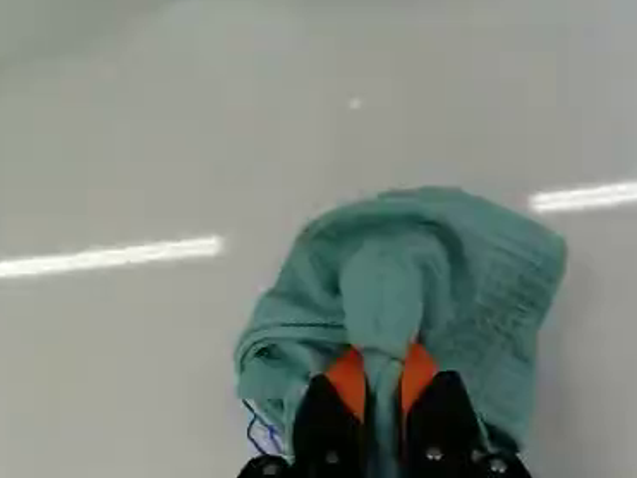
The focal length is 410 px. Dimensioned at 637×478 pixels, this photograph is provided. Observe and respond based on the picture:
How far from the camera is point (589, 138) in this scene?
247mm

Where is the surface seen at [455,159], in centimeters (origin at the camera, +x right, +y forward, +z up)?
(9.0, 26.5, 5.2)

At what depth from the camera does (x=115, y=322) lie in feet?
0.928

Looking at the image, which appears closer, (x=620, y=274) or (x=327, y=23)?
(x=620, y=274)

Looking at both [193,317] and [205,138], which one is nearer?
[193,317]

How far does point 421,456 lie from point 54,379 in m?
0.265

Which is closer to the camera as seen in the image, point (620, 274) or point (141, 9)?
point (620, 274)

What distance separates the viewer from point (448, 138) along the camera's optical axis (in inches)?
10.69

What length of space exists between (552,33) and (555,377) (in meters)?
0.233

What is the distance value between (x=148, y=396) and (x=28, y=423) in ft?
0.268

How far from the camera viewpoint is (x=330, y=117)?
0.982 feet

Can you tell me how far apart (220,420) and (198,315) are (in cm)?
6.7

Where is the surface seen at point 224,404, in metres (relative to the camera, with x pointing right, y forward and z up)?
(-0.056, 0.245, -0.099)

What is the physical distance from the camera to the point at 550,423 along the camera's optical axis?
0.638 ft

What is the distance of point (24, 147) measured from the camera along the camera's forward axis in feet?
1.167

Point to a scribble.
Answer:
(263, 434)

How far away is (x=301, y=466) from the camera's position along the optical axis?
10.7cm

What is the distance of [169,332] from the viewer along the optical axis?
0.271m
